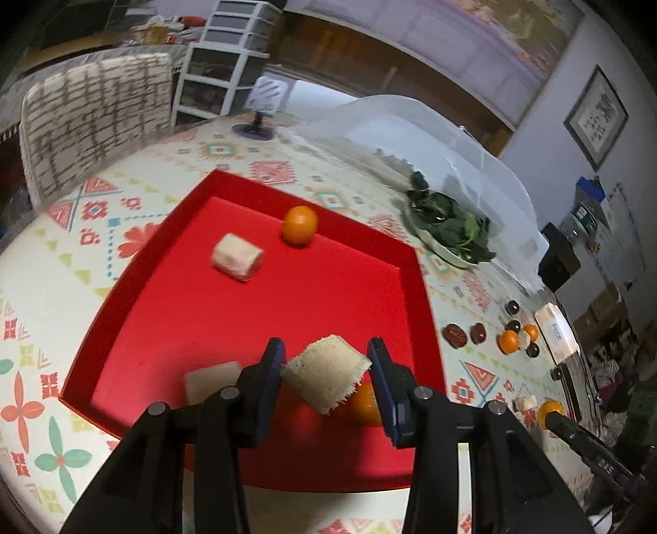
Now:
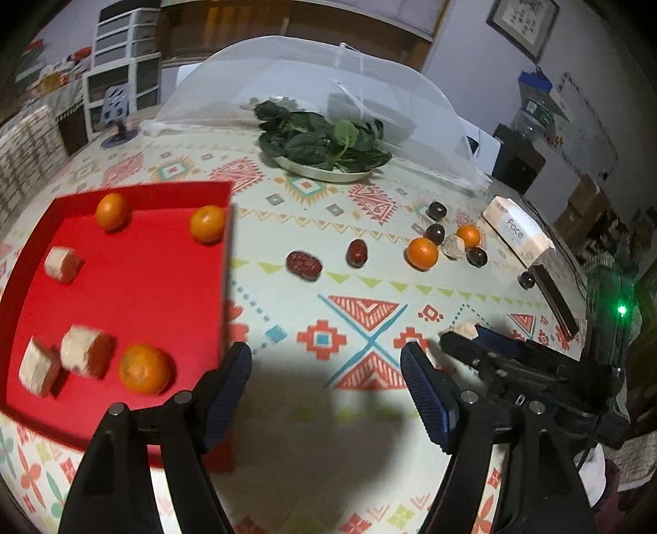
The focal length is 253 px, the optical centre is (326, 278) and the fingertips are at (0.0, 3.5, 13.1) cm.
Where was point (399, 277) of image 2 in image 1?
[494, 356]
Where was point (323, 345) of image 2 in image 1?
[464, 396]
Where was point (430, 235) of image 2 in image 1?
[511, 328]
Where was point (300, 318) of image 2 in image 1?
[452, 375]
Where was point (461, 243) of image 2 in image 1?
[528, 338]
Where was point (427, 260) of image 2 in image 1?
[511, 348]
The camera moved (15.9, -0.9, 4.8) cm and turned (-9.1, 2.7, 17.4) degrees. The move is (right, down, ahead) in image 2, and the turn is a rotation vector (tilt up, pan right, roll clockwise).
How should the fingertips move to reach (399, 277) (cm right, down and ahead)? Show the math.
Match in image 1: (494, 356)
Lens distortion: too large to triangulate
Depth by eye ≈ 25.0 cm
Right of the camera ≈ 7.4 cm
Down from the camera ≈ -0.1 cm
From the fingertips = (right, down, depth) - fingertips = (7.4, -0.1, 25.0) - (0.0, 3.5, 13.1) = (7.4, -3.6, 11.9) cm
Between the fingers? no
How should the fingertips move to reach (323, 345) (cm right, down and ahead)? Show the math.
Match in image 1: (464, 396)
Lens distortion: too large to triangulate
Depth by eye ≈ 18.4 cm
Right of the camera = (x - centre x) · depth / focal length = (323 - 326) · 18.4 / 253 = -0.2 cm
Down from the camera = (y - centre y) · depth / focal length = (345 - 278) · 18.4 / 253 = 4.9 cm
From the fingertips = (right, down, depth) - fingertips = (-0.2, 4.9, 18.4) - (0.0, 3.5, 13.1) = (-0.2, 1.4, 5.3) cm
Between the fingers? no
